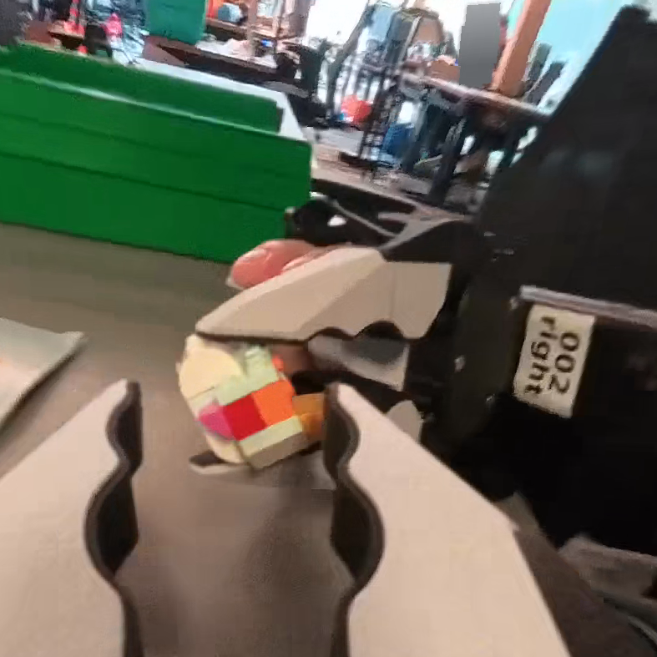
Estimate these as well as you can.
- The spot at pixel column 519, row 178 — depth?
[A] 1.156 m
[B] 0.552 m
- [A] 1.156 m
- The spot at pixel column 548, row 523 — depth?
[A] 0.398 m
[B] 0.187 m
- [A] 0.398 m
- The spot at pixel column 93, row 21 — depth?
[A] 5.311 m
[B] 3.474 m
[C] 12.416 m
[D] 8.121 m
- [A] 5.311 m
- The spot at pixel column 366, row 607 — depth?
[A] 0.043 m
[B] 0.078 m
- [B] 0.078 m
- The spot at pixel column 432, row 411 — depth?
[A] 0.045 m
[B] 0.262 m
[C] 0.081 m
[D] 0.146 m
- [B] 0.262 m
